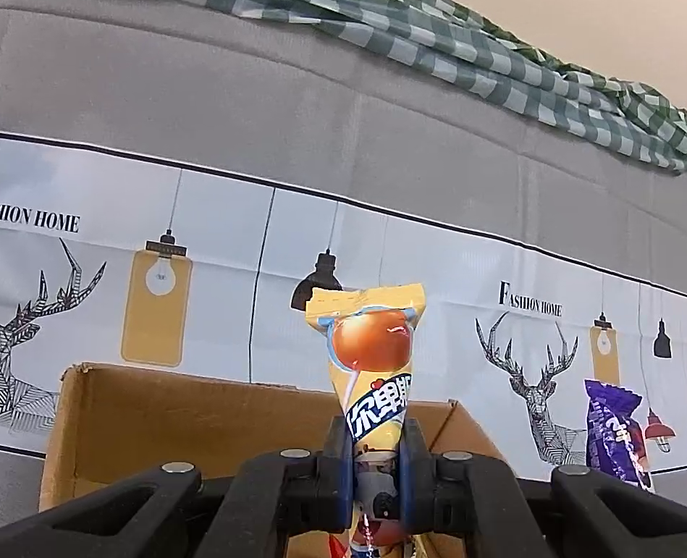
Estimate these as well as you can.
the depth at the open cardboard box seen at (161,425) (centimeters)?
Roughly 33 cm from the viewpoint.

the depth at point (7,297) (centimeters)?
Roughly 45 cm from the viewpoint.

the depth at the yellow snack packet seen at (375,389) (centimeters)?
Roughly 15 cm from the viewpoint.

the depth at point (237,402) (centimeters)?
Roughly 34 cm from the viewpoint.

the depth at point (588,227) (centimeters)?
Roughly 75 cm from the viewpoint.

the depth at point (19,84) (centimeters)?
Roughly 43 cm from the viewpoint.

